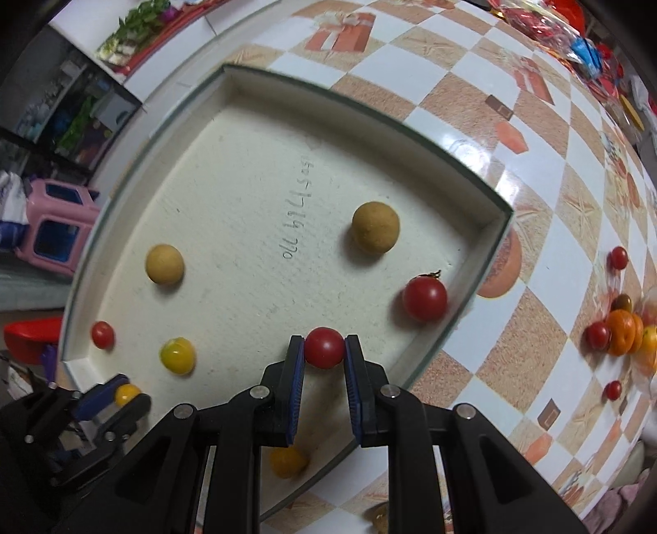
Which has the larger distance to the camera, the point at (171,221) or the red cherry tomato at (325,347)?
point at (171,221)
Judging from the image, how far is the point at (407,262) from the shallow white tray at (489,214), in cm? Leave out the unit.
5.4
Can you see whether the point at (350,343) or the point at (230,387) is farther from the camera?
point at (230,387)
